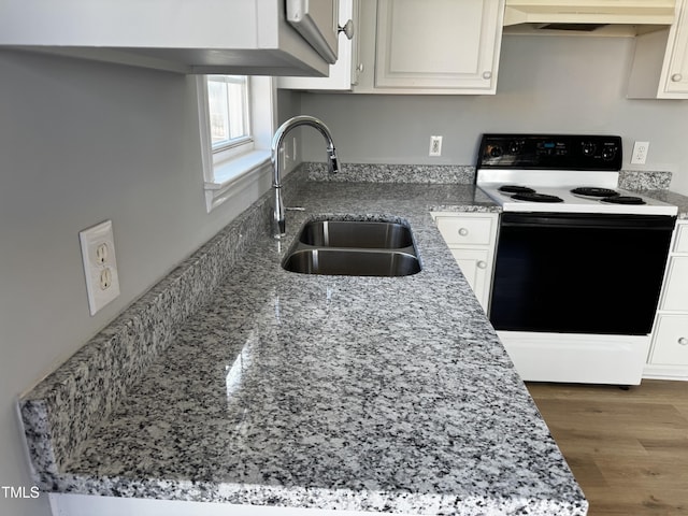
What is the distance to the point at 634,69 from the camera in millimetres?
2617

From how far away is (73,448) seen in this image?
0.60m

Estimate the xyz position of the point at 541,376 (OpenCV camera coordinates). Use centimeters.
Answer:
(100, 60, 248)

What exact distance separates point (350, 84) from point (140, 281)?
153cm

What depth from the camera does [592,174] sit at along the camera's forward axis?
2.73m

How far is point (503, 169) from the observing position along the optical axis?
276 centimetres

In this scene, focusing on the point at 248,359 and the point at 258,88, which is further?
the point at 258,88

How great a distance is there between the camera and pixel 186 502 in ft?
1.99

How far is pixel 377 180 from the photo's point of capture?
114 inches

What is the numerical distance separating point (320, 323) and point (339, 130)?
2065 millimetres

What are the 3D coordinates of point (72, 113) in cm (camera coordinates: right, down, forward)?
(-35, -18, 63)

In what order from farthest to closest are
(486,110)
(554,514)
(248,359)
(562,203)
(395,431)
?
(486,110) → (562,203) → (248,359) → (395,431) → (554,514)

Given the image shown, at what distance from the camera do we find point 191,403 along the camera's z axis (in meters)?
0.71

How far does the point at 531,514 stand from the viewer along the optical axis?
1.82ft

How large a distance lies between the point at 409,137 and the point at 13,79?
249 cm

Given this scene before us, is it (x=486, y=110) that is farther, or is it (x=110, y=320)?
(x=486, y=110)

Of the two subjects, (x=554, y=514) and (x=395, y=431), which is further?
(x=395, y=431)

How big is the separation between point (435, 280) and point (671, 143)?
2.30 meters

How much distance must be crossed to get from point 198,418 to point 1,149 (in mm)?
405

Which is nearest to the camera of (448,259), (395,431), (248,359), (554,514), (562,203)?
(554,514)

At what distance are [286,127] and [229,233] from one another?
462 millimetres

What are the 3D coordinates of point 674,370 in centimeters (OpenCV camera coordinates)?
(171, 58, 254)

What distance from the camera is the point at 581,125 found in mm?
2760
